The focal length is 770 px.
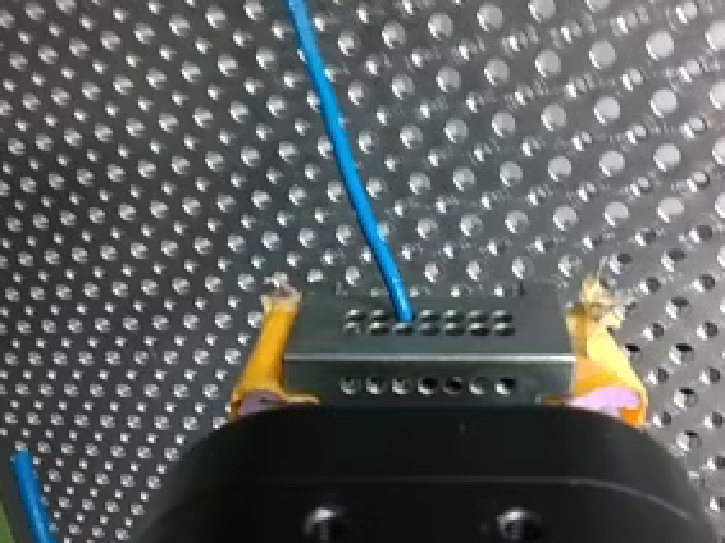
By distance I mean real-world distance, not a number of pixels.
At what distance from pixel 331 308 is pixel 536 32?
0.199 m

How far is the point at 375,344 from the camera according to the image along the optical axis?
113 millimetres

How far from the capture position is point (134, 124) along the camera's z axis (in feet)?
1.248

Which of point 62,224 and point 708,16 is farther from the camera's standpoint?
point 62,224

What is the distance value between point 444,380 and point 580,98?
0.204 metres

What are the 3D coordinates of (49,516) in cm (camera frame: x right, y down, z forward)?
(-20.3, 16.0, 51.8)

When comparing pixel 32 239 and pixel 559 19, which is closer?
pixel 559 19

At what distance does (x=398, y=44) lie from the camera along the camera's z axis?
0.309m

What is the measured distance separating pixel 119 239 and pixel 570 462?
363 mm

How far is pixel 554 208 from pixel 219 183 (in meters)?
0.159

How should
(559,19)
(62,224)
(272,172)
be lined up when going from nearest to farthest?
1. (559,19)
2. (272,172)
3. (62,224)

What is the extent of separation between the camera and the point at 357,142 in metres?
0.331

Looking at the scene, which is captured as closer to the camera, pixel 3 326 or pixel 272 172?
pixel 272 172

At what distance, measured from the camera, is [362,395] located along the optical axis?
0.113 m

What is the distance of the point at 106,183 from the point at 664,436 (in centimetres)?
29.2

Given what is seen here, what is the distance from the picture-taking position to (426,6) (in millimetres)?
298

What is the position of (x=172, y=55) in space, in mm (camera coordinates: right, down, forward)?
(-85, -98, 359)

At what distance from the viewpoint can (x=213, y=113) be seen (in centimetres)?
35.7

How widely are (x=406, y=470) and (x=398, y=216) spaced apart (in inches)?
10.24

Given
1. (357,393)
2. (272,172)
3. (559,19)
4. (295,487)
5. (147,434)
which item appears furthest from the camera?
(147,434)

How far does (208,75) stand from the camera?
1.151 ft

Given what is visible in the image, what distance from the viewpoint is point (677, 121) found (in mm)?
272

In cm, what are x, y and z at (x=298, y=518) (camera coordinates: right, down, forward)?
(-0.6, 2.3, 7.3)
